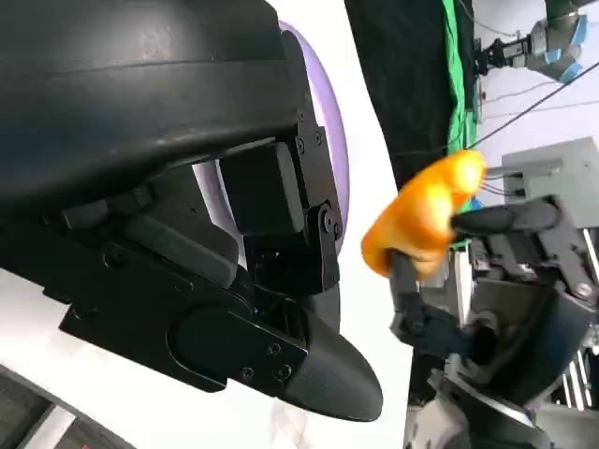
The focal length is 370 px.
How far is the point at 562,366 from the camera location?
174 millimetres

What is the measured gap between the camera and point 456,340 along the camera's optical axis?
204mm

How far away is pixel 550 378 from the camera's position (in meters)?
0.18

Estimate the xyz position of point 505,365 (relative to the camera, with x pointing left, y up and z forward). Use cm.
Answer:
(-10.2, -7.1, 18.4)

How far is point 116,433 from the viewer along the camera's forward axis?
163 millimetres

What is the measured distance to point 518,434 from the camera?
183 mm

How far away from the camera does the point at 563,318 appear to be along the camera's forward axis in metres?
0.17

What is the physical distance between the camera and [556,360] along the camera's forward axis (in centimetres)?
17.4

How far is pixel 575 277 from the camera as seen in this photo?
0.577 feet

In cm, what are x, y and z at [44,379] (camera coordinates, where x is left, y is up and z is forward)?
(9.9, -5.9, 13.8)

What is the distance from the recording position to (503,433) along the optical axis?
7.26 inches
